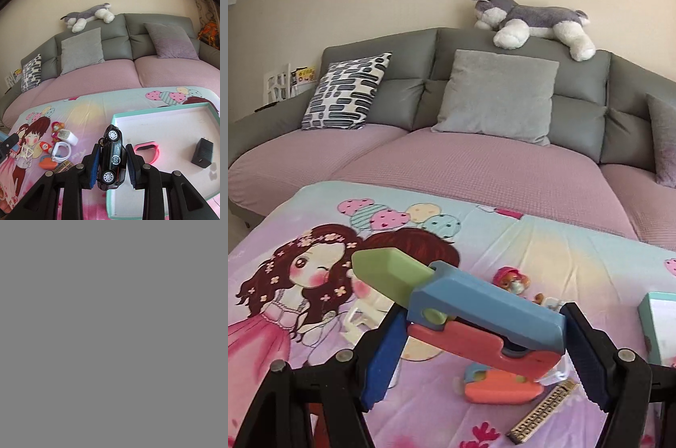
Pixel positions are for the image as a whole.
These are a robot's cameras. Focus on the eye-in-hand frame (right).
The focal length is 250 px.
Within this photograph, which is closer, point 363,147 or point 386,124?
point 363,147

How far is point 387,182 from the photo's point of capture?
1.731 ft

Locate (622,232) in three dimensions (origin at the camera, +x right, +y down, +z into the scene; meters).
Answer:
(0.355, 0.012, 0.428)

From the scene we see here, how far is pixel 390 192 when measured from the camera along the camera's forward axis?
47.7 cm

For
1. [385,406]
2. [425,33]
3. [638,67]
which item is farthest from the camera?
[425,33]

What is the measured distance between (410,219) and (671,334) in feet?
1.391

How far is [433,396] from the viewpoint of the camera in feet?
0.601

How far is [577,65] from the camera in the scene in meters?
0.775

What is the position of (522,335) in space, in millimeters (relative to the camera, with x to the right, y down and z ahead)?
(26, 43, 85)

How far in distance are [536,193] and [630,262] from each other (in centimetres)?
24.7

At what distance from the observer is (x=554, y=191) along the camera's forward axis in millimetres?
511

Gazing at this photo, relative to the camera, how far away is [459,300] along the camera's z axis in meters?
0.090

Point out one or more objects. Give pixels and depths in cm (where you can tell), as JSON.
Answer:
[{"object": "beige strip", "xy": [545, 412], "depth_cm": 15.2}, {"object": "cartoon blanket", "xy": [249, 347]}, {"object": "toy knife", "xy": [484, 307], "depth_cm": 8.9}, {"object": "grey sofa", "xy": [484, 166], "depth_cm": 59.1}]

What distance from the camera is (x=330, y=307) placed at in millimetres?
256

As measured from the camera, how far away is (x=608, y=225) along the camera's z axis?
17.03 inches

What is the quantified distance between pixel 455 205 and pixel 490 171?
18.0cm

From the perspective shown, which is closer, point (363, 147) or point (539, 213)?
point (539, 213)

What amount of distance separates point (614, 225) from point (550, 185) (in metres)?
0.172
